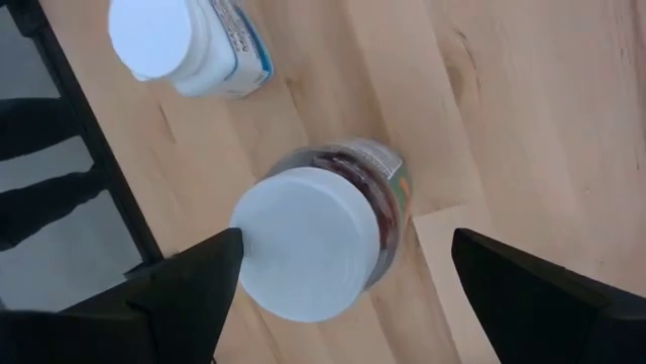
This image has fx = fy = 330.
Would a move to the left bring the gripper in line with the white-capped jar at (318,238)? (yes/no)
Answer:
yes
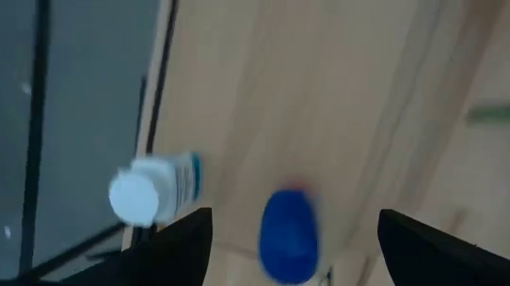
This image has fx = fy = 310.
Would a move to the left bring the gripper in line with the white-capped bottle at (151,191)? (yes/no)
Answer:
yes
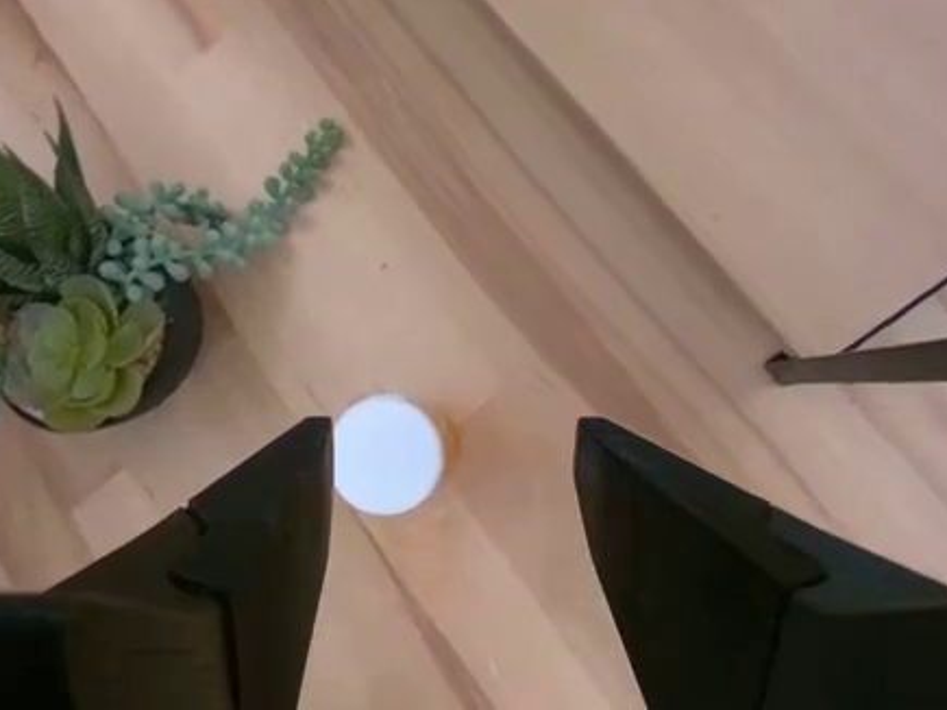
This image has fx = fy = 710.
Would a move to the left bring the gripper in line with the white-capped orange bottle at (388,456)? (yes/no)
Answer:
yes
